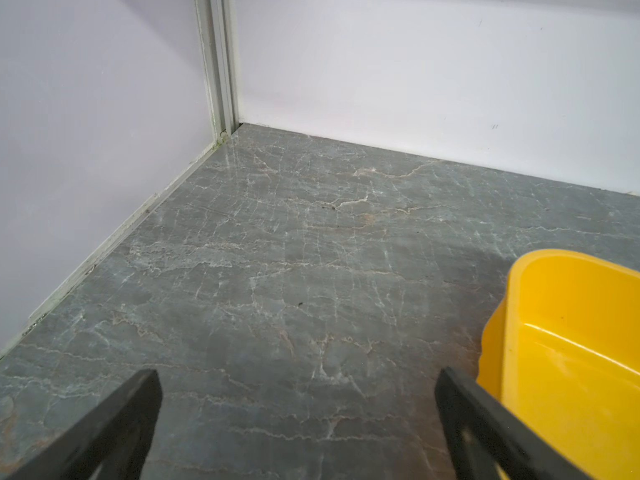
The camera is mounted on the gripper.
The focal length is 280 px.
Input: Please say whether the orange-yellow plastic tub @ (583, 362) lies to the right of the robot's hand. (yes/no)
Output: Yes.
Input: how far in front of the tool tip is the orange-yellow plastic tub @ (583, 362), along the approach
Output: Approx. 69 millimeters.
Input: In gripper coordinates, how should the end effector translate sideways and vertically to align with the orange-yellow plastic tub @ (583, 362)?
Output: 203 millimeters to the right; 78 millimeters down.
